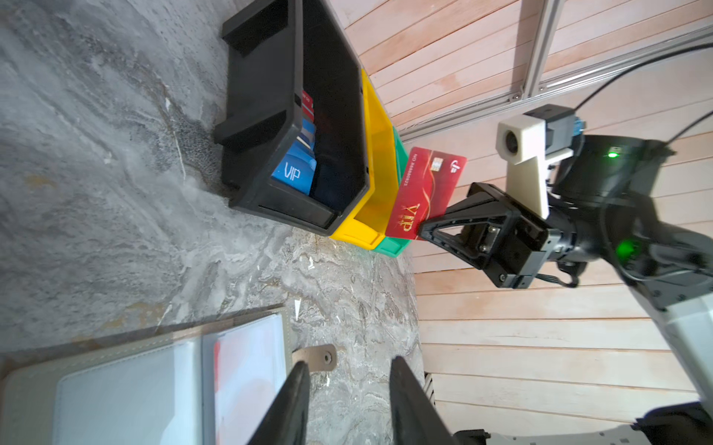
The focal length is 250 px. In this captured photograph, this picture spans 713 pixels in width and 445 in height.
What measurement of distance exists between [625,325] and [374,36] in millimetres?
850

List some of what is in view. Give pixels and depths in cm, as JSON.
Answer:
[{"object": "red card", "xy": [424, 188], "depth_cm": 23.3}]

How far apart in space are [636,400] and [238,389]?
0.868 m

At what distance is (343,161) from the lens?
0.878 feet

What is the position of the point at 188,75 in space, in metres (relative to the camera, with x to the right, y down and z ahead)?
(-0.115, -0.104, 0.180)

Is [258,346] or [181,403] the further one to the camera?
[258,346]

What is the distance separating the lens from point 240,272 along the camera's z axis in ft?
0.642

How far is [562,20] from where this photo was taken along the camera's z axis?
1.757ft

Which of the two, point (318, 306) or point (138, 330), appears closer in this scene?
point (138, 330)

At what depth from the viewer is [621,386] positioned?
57.7cm

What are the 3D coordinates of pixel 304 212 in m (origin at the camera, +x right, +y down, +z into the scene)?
(-0.039, -0.014, 0.220)

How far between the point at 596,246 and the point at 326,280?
29.1 cm

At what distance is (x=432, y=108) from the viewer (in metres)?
0.778

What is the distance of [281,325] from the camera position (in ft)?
0.708

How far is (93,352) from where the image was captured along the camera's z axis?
115 mm

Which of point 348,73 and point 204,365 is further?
point 348,73

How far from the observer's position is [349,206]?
253mm

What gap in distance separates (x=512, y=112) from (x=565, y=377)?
26.85 inches
